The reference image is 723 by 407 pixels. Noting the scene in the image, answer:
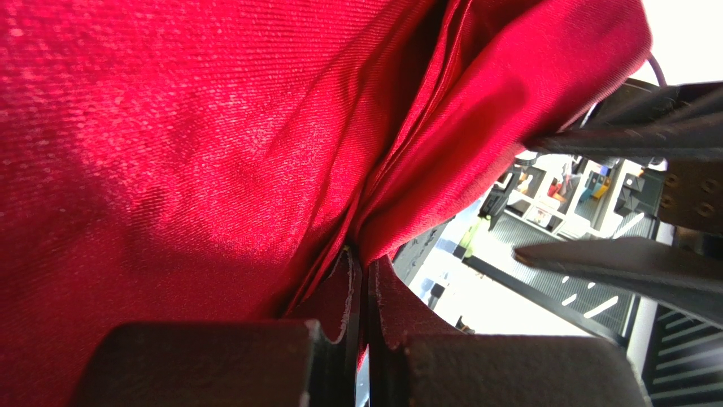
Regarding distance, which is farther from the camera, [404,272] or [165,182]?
[404,272]

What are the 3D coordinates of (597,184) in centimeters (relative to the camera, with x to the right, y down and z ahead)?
(237.8, -23.3, 374.9)

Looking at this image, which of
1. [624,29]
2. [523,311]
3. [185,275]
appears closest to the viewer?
[185,275]

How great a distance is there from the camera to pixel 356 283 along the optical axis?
0.341 feet

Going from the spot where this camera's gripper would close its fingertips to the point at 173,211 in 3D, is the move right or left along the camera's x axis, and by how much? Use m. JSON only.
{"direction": "left", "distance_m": 0.038}

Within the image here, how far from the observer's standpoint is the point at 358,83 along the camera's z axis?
0.104 meters

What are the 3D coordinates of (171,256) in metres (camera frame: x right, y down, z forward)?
(-0.042, 0.010, 0.078)

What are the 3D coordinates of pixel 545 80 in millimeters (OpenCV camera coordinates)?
(65, -46, 133)

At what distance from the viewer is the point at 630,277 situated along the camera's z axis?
12.7 centimetres

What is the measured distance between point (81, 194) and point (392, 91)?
0.287ft

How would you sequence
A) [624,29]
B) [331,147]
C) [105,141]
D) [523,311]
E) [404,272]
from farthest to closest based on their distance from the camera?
[523,311], [404,272], [624,29], [331,147], [105,141]

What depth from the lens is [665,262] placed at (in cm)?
13.4

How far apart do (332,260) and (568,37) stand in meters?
0.114

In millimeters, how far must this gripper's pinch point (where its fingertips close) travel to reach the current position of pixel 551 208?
4265

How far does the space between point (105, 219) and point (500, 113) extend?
4.80 inches

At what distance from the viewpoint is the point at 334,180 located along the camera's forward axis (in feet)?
0.373

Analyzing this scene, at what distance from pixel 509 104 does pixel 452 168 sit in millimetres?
32

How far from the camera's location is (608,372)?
31mm

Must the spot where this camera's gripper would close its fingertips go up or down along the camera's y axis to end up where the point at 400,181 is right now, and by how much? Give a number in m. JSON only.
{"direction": "up", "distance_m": 0.028}

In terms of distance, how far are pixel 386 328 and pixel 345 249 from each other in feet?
0.213

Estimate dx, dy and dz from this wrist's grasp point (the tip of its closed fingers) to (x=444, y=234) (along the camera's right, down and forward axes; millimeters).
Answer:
(90, 13, 273)

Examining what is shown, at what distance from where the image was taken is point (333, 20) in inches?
3.23

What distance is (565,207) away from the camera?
386.7 centimetres

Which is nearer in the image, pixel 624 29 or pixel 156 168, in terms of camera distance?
pixel 156 168

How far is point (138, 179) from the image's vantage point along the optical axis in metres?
0.066

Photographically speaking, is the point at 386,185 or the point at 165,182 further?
the point at 386,185
